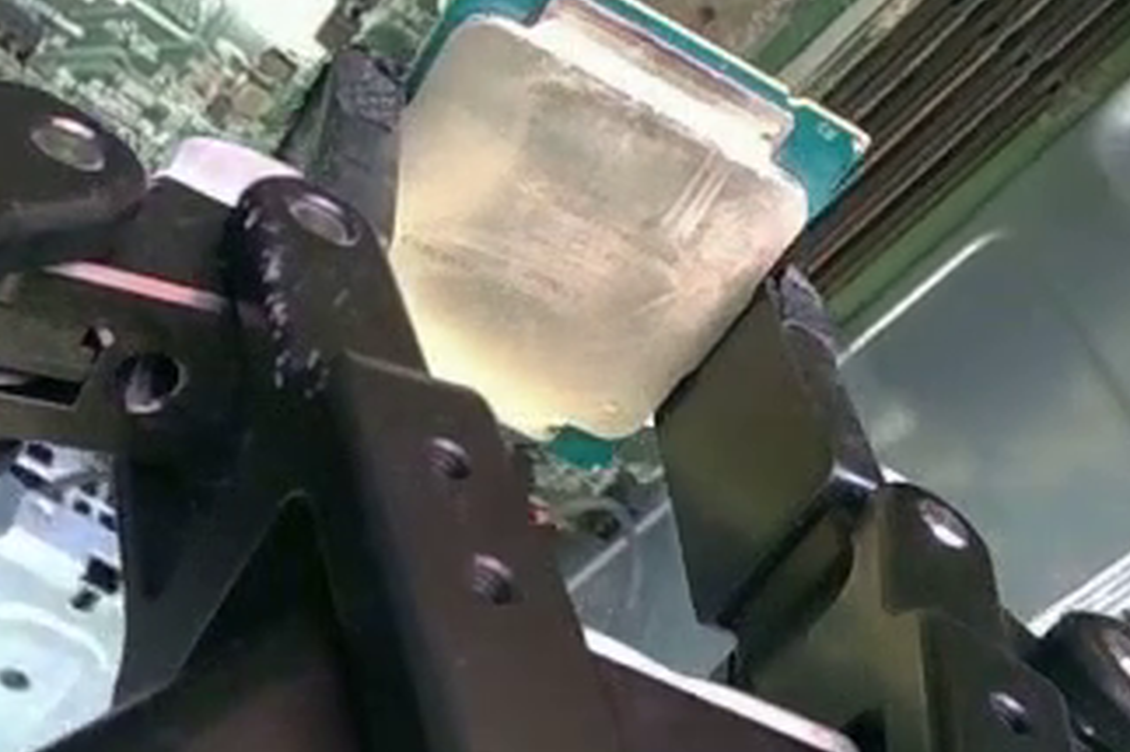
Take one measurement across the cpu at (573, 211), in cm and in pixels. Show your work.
True size ≈ 4.2 cm
Endpoints: (404, 113), (740, 309)
Size in the image = √((740 - 404)² + (309 - 113)²) = 389 px
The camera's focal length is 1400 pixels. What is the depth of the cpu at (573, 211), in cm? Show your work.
Depth = focal length × true size / size in the image = 1400 × 4.2 / 389 = 15.1 cm
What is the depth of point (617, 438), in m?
0.159
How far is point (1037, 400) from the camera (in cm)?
26.5
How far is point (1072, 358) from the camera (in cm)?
26.4
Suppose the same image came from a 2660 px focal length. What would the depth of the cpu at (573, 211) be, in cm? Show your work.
Depth = focal length × true size / size in the image = 2660 × 4.2 / 389 = 28.7 cm
